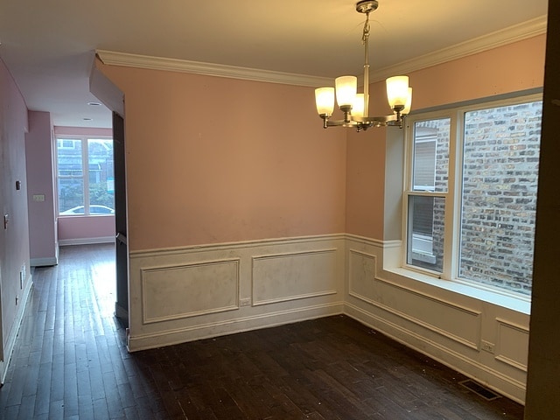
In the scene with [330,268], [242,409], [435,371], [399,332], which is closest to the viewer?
[242,409]

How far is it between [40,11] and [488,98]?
3127mm

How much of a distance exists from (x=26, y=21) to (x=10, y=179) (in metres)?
2.00

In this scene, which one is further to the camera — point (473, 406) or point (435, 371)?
point (435, 371)

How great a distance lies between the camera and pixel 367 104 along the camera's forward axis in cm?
252

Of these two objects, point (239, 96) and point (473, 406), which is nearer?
point (473, 406)

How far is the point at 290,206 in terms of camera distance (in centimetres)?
429

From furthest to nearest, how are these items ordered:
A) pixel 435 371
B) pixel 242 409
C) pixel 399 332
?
pixel 399 332, pixel 435 371, pixel 242 409

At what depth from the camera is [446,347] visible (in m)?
3.40

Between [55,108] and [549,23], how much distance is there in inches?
278

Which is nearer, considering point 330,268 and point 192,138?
point 192,138

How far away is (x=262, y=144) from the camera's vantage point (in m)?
4.10

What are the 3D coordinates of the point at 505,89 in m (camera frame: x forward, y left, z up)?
(2.92, -1.61, 0.86)

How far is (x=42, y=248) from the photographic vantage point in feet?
22.7

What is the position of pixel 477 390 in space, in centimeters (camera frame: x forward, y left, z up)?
(299, -144, -132)

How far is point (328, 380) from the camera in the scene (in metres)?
3.16

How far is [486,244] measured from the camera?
3.32 m

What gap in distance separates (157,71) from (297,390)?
2869 mm

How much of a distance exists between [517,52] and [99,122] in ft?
24.6

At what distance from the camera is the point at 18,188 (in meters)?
4.73

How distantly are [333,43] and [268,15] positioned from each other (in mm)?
736

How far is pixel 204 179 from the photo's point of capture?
3.86 metres

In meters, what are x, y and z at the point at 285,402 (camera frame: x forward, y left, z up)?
(2.85, -0.04, -1.34)
